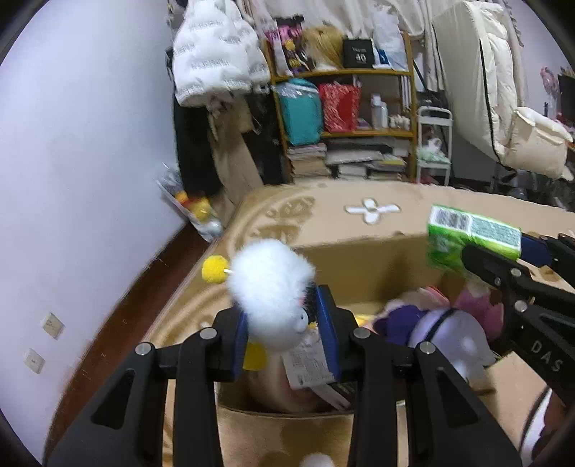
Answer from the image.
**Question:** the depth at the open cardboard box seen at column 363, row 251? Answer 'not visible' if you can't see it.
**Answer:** 20.6cm

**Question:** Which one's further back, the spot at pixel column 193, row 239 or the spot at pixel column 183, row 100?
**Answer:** The spot at pixel column 193, row 239

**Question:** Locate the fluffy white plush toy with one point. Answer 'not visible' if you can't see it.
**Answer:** column 271, row 291

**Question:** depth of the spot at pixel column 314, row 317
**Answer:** 10.8cm

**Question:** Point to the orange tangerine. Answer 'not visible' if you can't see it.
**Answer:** not visible

